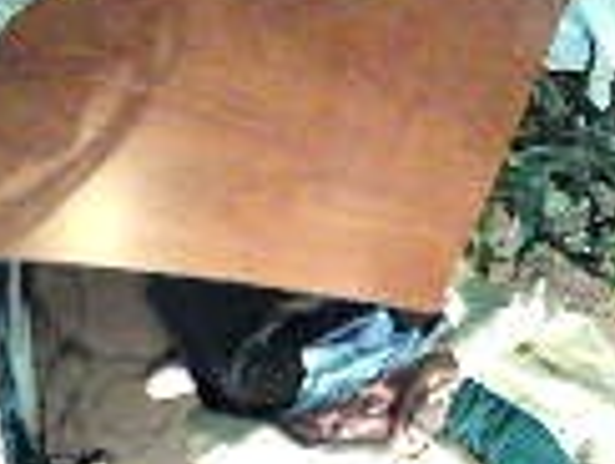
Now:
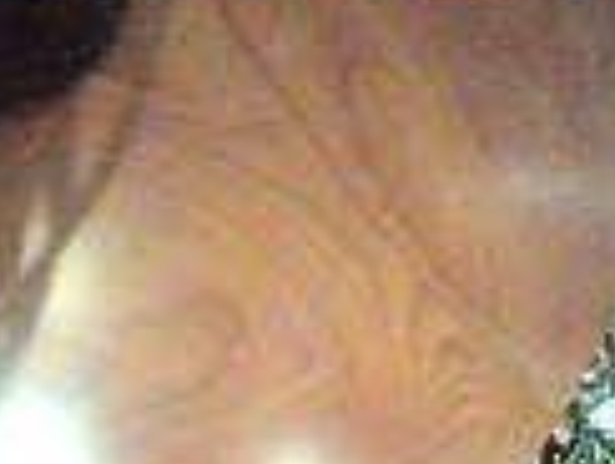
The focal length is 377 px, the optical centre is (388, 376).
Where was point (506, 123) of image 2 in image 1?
out of view
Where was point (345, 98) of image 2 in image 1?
out of view
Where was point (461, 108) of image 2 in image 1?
out of view
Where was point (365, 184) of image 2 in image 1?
out of view
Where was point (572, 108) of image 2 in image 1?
out of view
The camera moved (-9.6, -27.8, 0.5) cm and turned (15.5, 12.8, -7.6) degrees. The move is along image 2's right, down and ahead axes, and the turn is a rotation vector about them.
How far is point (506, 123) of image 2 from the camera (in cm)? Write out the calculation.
Match in image 1: out of view, so can't triangulate
Depth by eye ≈ 15.4 cm
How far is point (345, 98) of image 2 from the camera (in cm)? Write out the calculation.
Match in image 1: out of view, so can't triangulate
Depth by eye ≈ 10.2 cm
